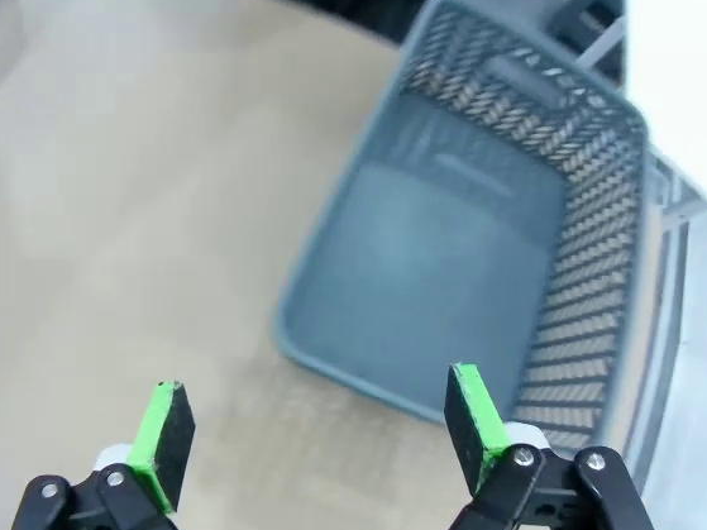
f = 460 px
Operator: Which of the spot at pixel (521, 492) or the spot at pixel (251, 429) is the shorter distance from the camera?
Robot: the spot at pixel (521, 492)
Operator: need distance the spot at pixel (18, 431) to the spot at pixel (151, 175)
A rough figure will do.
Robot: 25 cm
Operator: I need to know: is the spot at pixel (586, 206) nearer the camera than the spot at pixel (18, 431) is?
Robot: no
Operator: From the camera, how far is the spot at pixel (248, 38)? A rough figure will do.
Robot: 42 cm
